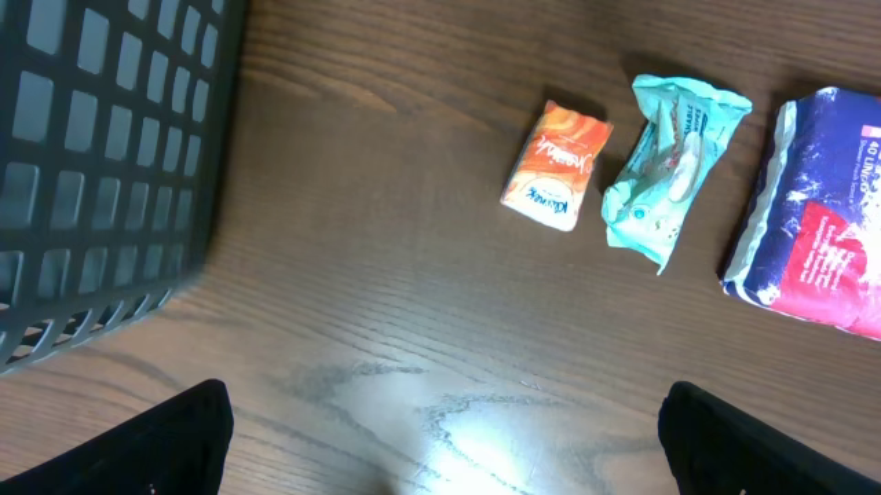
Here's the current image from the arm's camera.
Reading the scene right to left like a line of text, which comes first, the little orange packet at pixel 548,179 or the teal wrapper packet at pixel 693,112?
Answer:
the teal wrapper packet
In the image, which direction should the teal wrapper packet at pixel 693,112 be nudged to increase its distance from the little orange packet at pixel 548,179, left or right?
Answer:
right
